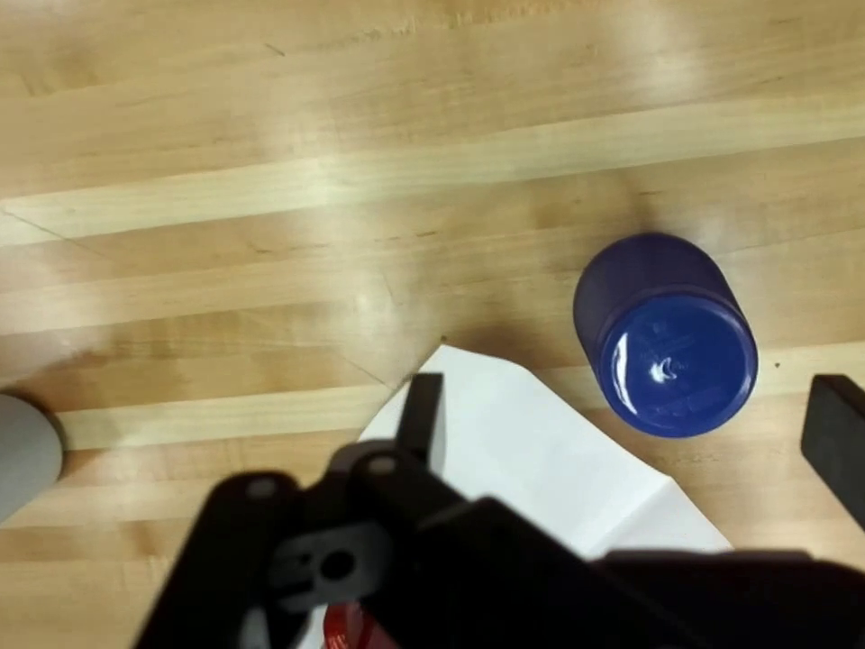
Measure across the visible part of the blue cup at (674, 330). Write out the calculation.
Actual span ≈ 5.9 cm
Opposite edges: (591, 368), (737, 303)
Span in pixels = √((737 - 591)² + (368 - 303)²) = 160 px
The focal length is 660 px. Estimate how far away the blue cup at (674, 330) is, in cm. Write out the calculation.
Depth = focal length × actual span / span in pixels = 660 × 5.9 / 160 = 24.3 cm
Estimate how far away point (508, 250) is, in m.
0.351
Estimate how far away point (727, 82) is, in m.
0.318
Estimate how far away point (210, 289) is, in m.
0.376
